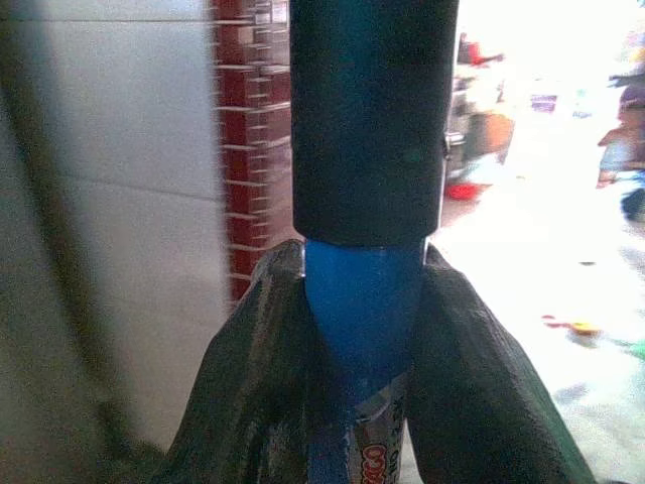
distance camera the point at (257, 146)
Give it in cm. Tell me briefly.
Estimated at 53.8 cm.

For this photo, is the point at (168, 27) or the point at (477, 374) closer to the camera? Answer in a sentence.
The point at (477, 374) sits closer.

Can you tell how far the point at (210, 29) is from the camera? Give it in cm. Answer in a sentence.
I'd say 51.3 cm.

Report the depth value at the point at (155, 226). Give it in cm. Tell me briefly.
Depth: 68.1 cm.

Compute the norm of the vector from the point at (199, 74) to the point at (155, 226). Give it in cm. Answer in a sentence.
The distance is about 26.8 cm.

